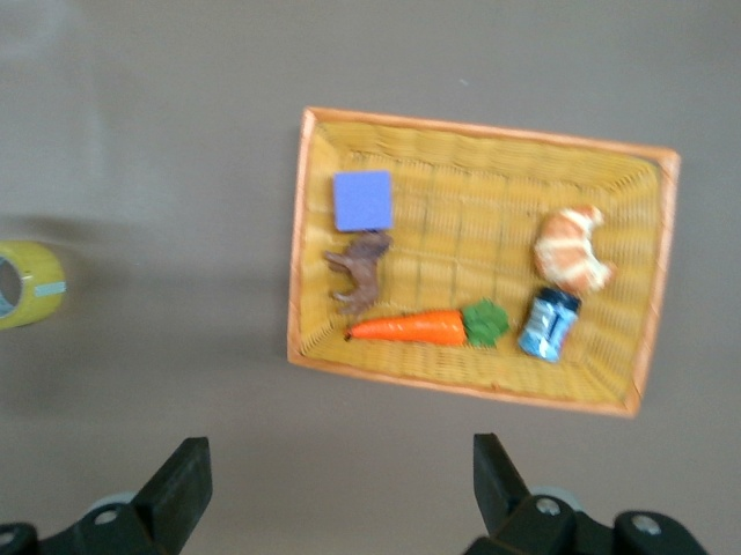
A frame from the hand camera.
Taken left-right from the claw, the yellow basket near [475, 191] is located 13.4 cm to the right.
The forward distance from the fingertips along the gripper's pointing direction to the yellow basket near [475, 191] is 37.6 cm.
